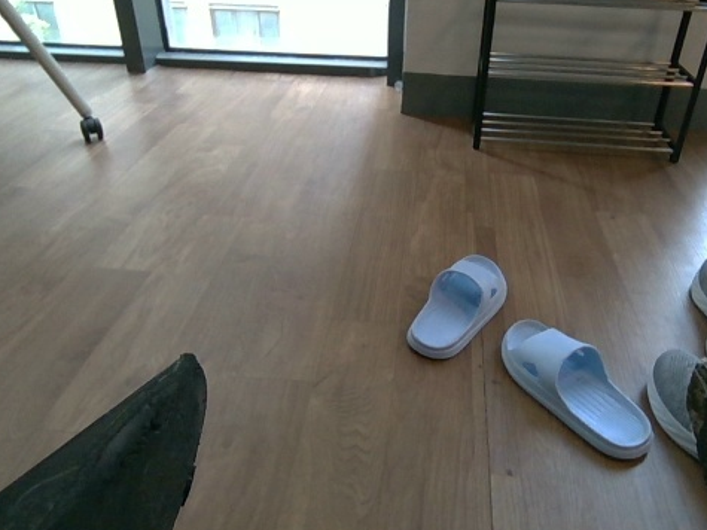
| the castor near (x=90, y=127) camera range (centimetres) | 152 |
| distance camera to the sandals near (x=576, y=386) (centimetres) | 71 |
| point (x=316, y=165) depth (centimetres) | 134 |
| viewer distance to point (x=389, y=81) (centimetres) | 182 |
